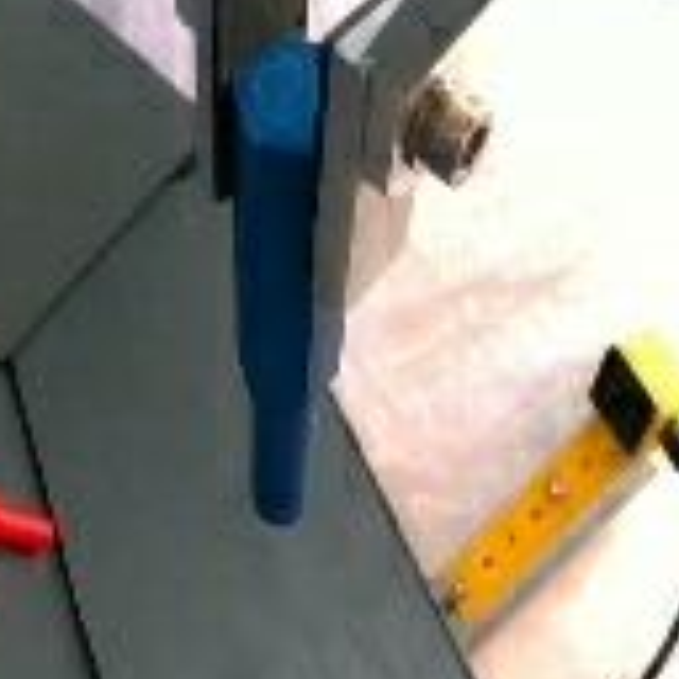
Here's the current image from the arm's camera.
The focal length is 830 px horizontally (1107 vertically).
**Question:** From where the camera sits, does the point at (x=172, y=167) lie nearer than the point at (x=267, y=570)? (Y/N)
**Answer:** N

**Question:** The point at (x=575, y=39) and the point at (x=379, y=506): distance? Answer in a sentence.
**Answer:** As the crow flies, the point at (x=575, y=39) to the point at (x=379, y=506) is 10.9 inches.

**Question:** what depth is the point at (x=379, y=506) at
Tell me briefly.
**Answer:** The depth of the point at (x=379, y=506) is 21.5 inches.

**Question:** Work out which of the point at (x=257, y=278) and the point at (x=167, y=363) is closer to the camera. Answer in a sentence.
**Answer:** Comparing the point at (x=257, y=278) with the point at (x=167, y=363), the nearer to the camera is the point at (x=257, y=278).

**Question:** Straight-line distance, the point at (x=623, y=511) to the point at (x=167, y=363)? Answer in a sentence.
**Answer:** A string stretched from the point at (x=623, y=511) to the point at (x=167, y=363) would measure 12.1 inches.

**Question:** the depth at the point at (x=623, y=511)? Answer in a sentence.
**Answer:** From the viewpoint of this photo, the point at (x=623, y=511) is 21.3 inches away.

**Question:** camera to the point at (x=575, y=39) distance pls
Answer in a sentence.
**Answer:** Relative to the camera, the point at (x=575, y=39) sits at a depth of 23.5 inches.

